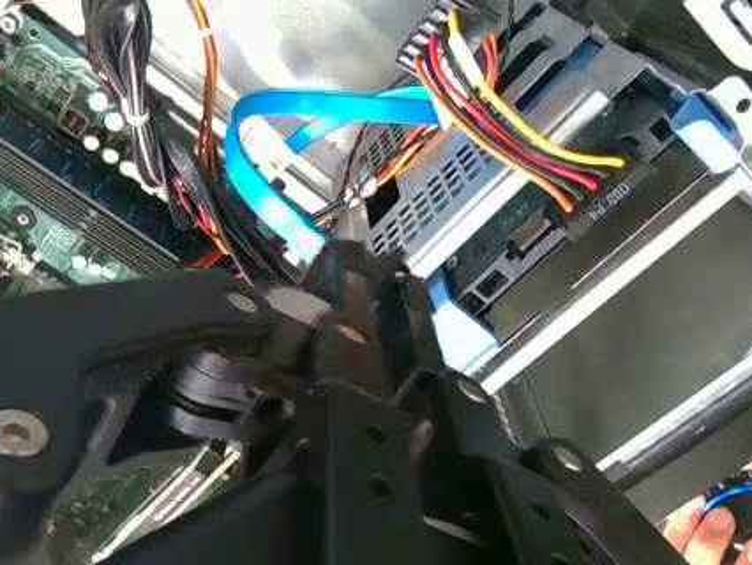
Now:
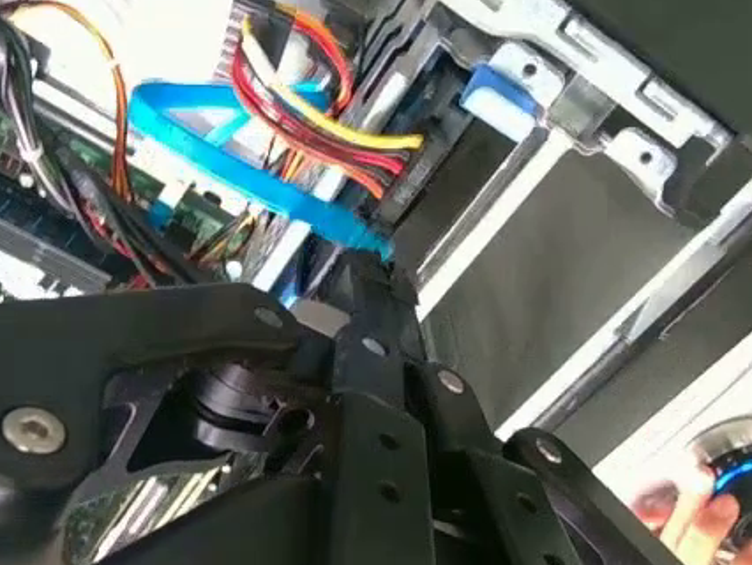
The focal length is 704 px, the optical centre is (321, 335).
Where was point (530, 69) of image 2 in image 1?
[744, 104]
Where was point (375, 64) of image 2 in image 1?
[524, 73]
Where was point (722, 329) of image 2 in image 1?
out of view
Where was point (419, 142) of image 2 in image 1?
[622, 161]
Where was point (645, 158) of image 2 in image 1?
out of view
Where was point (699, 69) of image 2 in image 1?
out of view
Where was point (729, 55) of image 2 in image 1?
out of view
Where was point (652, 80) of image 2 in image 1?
out of view
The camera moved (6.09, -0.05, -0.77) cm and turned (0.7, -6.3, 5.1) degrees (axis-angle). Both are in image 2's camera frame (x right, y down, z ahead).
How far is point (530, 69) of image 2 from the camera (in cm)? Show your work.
Same point in image 1: (744, 104)
Lens distortion: small
With the camera's turn undone = (744, 104) rotated by (-0.7, 6.3, -5.1) degrees = (831, 54)
Shift in x = 831 − 530 = 301 px
Pixels from centre = 831 − 321 = 510 px
Depth = (focal length × move right − pixels from centre × move ahead) / shift = (704 × 6.09 − 510 × (-0.77)) / 301 = (4287.36 − (-392.7)) / 301 = 4680.06 / 301 = 15.5 cm
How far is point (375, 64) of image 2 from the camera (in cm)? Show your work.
Same point in image 1: (524, 73)
Lens distortion: small
With the camera's turn undone = (524, 73) rotated by (-0.7, 6.3, -5.1) degrees = (585, 52)
Shift in x = 585 − 375 = 210 px
Pixels from centre = 585 − 321 = 264 px
Depth = (focal length × move right − pixels from centre × move ahead) / shift = (704 × 6.09 − 264 × (-0.77)) / 210 = (4287.36 − (-203.28)) / 210 = 4490.64 / 210 = 21.4 cm
